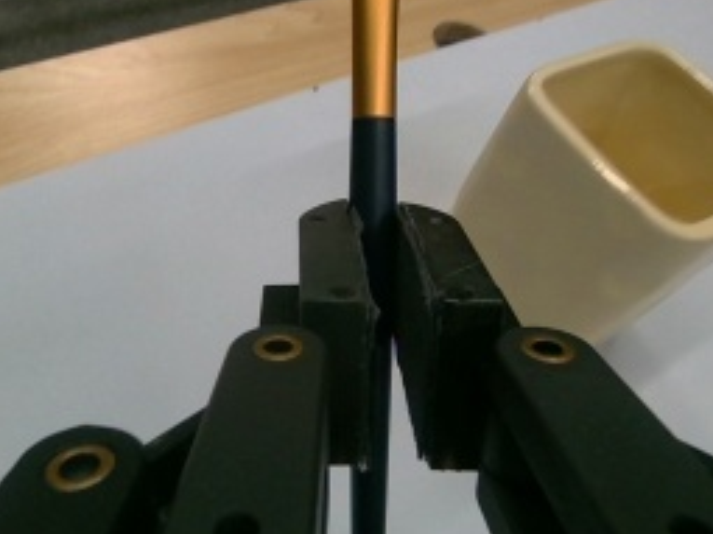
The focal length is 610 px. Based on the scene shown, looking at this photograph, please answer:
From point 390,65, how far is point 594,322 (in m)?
0.174

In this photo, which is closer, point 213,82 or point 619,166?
point 619,166

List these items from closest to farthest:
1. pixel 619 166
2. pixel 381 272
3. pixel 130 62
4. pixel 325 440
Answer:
pixel 325 440, pixel 381 272, pixel 619 166, pixel 130 62

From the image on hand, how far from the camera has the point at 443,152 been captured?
350mm

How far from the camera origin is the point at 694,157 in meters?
0.255

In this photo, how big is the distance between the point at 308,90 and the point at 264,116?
1.43 inches

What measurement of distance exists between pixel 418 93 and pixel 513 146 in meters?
0.164

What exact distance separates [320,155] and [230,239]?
75 mm

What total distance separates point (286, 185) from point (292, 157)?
0.79 inches

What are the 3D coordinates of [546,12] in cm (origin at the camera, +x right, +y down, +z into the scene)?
(15.4, -20.7, 49.8)

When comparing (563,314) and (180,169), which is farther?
(180,169)

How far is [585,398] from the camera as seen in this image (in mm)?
66

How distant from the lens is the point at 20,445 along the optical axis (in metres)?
0.216

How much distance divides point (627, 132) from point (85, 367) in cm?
25.0

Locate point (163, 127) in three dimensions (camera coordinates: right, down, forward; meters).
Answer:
(-0.111, -0.080, 0.339)

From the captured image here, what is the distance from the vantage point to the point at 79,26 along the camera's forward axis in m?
1.374

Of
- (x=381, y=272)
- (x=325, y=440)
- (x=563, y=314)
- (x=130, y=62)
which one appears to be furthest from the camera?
(x=130, y=62)

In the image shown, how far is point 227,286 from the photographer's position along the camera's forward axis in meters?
0.272

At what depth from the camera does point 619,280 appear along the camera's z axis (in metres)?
0.213

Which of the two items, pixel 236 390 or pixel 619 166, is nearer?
pixel 236 390

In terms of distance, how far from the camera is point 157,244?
0.276 metres

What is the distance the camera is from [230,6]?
5.016 feet

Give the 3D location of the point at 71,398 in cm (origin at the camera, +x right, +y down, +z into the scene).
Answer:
(-11.1, 5.1, 23.0)
